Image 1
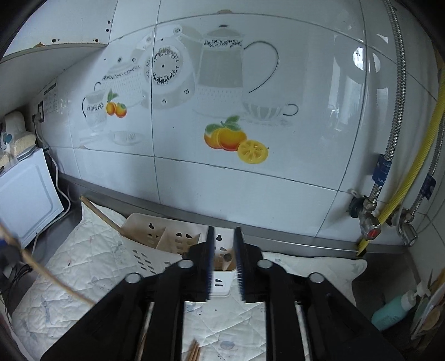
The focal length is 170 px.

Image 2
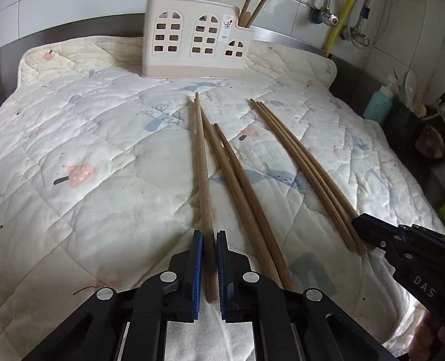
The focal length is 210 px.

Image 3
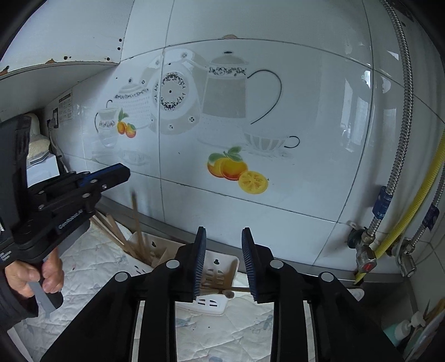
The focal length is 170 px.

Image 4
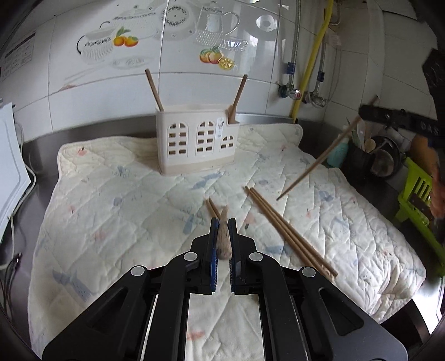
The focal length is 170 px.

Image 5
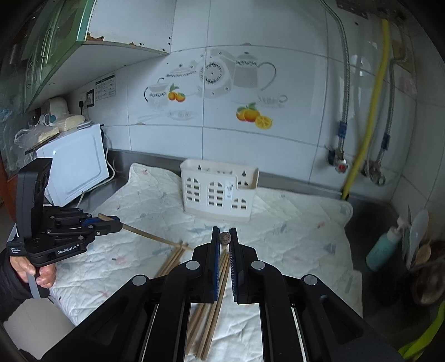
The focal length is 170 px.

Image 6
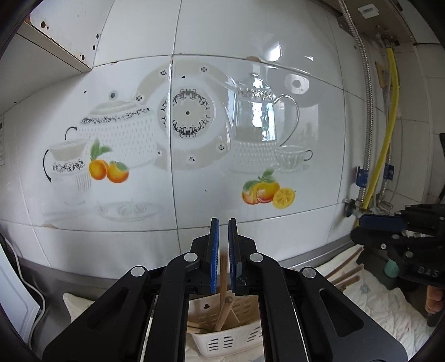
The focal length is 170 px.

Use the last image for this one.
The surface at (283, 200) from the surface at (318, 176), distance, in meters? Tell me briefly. Roughly 0.087 m in a straight line.
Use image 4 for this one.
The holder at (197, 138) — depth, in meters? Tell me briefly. The depth is 0.354 m.
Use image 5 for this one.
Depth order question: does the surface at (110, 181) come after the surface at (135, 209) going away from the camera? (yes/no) yes
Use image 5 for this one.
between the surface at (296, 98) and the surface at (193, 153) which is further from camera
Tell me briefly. The surface at (193, 153) is farther.
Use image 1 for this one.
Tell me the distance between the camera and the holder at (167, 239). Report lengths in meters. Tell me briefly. About 0.284 m from the camera.
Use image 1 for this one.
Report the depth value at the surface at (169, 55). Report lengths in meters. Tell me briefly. 0.197 m, roughly.
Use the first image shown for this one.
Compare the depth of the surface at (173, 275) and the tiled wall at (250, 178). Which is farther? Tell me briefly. The tiled wall at (250, 178), I'd say.
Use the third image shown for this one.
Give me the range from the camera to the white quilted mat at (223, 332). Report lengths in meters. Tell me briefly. The depth is 0.251 m.
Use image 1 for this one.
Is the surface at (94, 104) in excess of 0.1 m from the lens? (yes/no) yes
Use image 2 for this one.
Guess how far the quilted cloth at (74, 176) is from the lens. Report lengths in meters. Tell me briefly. Approximately 0.133 m.
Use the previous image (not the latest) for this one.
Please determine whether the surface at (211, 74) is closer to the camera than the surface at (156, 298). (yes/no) no
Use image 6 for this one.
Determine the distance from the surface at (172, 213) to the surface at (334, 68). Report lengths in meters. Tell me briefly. I'd say 0.413 m.
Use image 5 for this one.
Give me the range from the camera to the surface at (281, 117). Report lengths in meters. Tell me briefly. I'd estimate 0.401 m.
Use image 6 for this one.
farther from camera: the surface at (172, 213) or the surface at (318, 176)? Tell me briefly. The surface at (318, 176) is deeper.
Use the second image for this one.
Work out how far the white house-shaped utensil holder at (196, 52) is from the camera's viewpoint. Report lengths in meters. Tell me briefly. It's roughly 0.292 m from the lens.
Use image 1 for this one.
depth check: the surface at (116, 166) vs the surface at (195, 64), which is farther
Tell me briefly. Farther: the surface at (116, 166)
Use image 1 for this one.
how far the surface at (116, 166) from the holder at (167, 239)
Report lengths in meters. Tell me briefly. approx 0.210 m
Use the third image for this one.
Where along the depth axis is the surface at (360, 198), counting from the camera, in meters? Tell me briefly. Roughly 0.205 m from the viewpoint.
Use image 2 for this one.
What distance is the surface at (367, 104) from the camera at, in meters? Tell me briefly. The camera is 0.506 m from the surface at (367, 104).
